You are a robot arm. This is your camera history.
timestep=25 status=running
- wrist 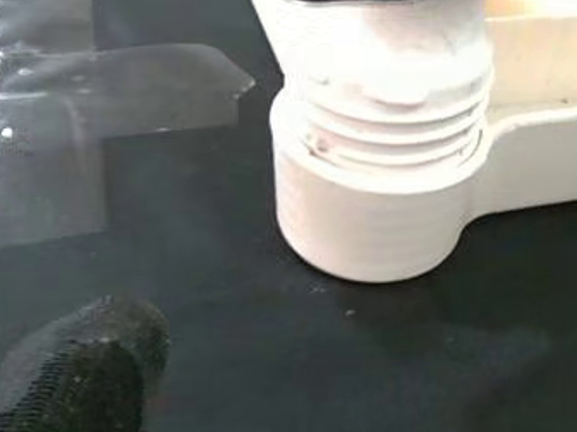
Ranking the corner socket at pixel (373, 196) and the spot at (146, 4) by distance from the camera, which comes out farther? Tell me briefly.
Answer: the spot at (146, 4)
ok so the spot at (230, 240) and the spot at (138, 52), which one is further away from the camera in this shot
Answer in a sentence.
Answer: That would be the spot at (138, 52).
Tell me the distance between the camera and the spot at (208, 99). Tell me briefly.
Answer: Around 251 millimetres.
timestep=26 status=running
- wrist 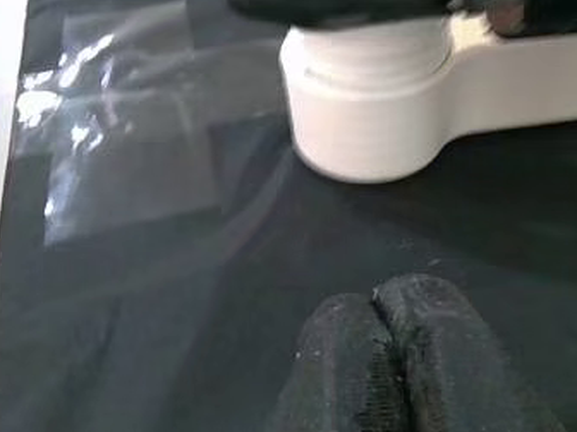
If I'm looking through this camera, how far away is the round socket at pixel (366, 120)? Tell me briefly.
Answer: About 209 millimetres from the camera.
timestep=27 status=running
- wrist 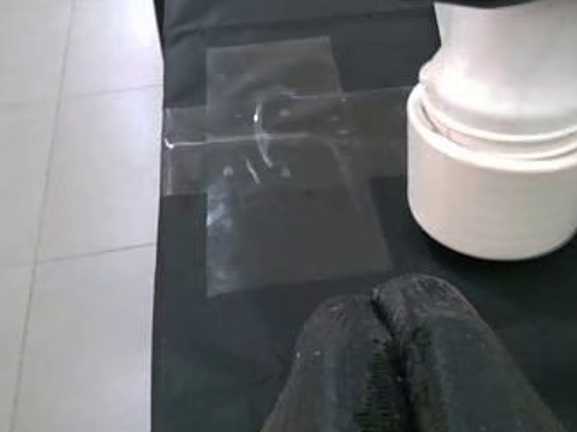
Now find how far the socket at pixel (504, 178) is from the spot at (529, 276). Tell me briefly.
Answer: Somewhere around 40 millimetres.
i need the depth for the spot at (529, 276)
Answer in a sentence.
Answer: I'd estimate 221 millimetres.
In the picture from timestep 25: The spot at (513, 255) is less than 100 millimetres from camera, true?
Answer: no
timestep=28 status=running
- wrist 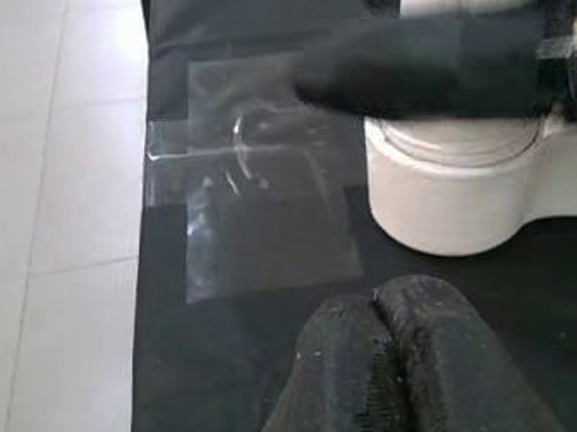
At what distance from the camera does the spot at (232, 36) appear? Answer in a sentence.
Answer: I'd estimate 358 millimetres.
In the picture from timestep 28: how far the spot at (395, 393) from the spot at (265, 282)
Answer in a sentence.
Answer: I get 167 millimetres.
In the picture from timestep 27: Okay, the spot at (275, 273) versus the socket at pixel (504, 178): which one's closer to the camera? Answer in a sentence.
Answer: The socket at pixel (504, 178) is closest.
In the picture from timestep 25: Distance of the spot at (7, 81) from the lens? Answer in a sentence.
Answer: The depth is 254 millimetres.
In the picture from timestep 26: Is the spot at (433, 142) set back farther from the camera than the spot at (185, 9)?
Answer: no
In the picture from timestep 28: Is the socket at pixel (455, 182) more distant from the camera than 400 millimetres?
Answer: no
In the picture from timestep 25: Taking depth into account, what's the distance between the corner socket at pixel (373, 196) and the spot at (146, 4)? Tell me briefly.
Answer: Around 182 millimetres.
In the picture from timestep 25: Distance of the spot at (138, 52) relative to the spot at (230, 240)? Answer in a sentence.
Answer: My estimate is 110 millimetres.
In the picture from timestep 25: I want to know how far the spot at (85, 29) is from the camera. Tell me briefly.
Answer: 284 millimetres from the camera.
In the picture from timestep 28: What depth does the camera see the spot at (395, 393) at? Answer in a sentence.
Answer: It's about 69 millimetres away.
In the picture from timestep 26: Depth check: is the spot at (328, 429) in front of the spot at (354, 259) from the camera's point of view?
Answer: yes
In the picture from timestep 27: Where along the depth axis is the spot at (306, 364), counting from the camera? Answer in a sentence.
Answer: Its depth is about 76 millimetres.
